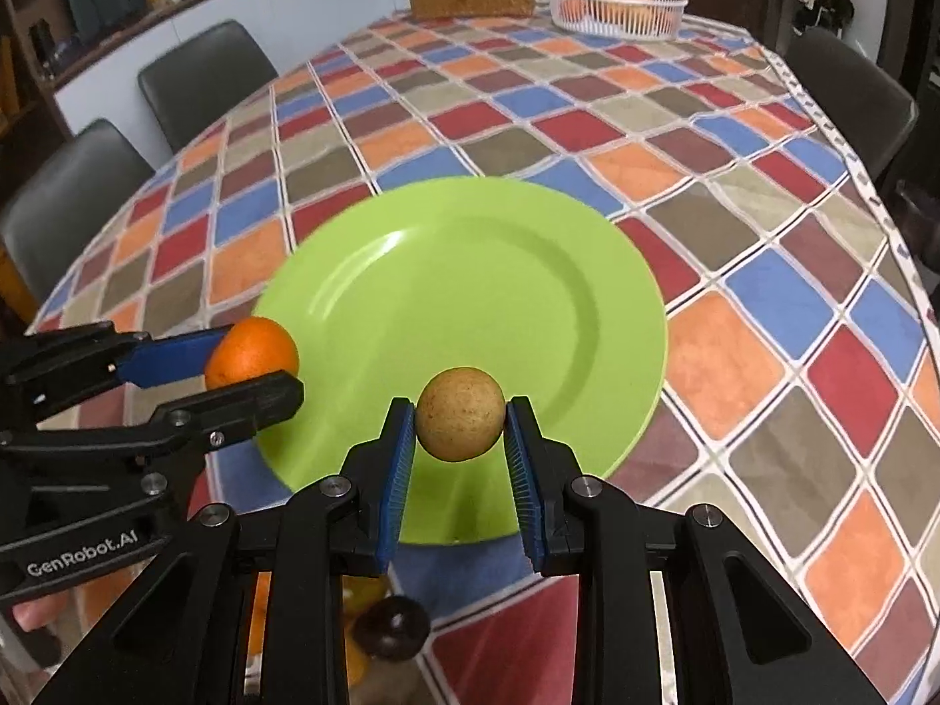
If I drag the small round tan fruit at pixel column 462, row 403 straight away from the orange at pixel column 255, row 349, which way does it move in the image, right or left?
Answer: right
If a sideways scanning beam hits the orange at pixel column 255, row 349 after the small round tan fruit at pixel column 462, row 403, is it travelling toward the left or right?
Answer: left
